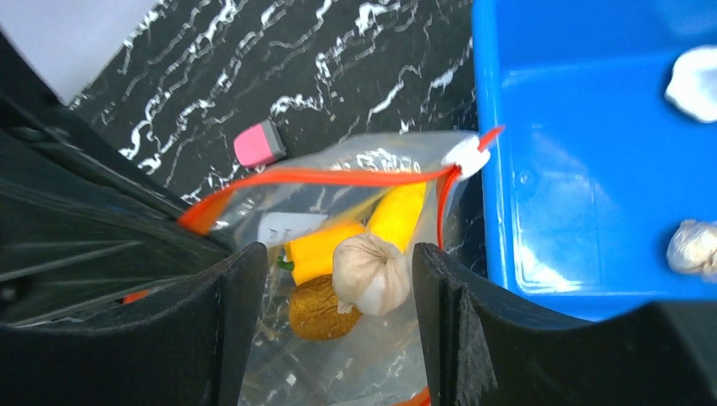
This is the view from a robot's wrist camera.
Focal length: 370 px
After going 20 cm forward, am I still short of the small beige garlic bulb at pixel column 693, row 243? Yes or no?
no
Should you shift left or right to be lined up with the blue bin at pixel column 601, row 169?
right
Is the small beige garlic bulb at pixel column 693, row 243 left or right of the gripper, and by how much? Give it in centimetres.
30 cm to the right
